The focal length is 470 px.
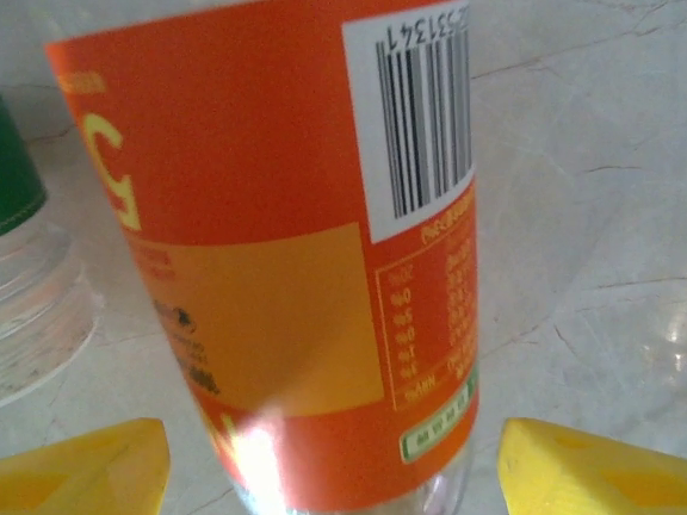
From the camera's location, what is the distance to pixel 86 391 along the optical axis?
0.389ft

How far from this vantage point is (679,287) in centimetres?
15.6

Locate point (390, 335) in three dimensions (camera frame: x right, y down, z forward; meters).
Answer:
(0.006, 0.010, 0.063)

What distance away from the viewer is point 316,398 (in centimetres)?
6.4

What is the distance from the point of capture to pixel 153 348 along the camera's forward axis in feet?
0.39

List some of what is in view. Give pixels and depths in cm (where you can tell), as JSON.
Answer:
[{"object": "green-banded clear bottle", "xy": [2, 265]}, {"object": "orange-labelled bottle", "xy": [253, 217], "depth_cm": 5.2}]

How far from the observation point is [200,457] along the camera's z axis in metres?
0.13

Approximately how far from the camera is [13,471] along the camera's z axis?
0.07 metres

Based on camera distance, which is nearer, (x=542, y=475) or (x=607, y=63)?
(x=542, y=475)

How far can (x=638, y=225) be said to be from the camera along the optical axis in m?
0.14

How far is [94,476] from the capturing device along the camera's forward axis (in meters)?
0.07

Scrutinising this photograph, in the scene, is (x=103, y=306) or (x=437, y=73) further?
(x=103, y=306)

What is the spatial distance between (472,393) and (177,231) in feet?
0.19

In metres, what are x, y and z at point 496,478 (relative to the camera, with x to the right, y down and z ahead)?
(0.055, 0.080, 0.168)

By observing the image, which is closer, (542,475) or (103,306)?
(542,475)

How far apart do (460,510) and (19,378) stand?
6.02 inches

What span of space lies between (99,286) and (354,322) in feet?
0.26

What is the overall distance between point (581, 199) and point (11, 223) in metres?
0.14
